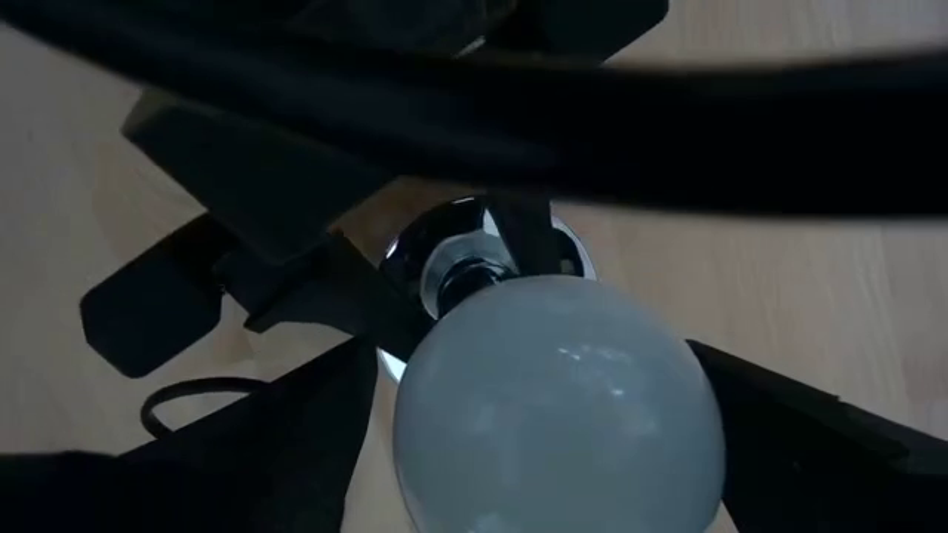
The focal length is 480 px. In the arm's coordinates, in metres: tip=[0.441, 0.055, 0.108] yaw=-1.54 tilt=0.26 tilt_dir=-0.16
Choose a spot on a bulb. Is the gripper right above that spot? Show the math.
Bulb: at (560, 437)
Spot straight below the gripper: (526, 351)
Offset right in the picture ≈ 0.000 m
Offset up in the picture ≈ -0.003 m
Picture right, in the arm's axes = (cos(yaw), sin(yaw)) = (cos(-1.54), sin(-1.54)) = (0.031, -1.000)
Picture up, in the arm's axes = (-sin(yaw), cos(yaw)) = (1.000, 0.031)
Move = offset right × picture right + offset up × picture up = 0.000 × (0.031, -1.000) + (-0.003) × (1.000, 0.031) = (-0.003, 0.000) m
New position = tip + move = (0.441, 0.055) + (-0.003, 0.000) = (0.438, 0.055) m
Length of the move = √((-0.003)² + 0.000²) = 0.003 m
Lined up (within 0.02 m)? 0.003 < 0.02, so yes
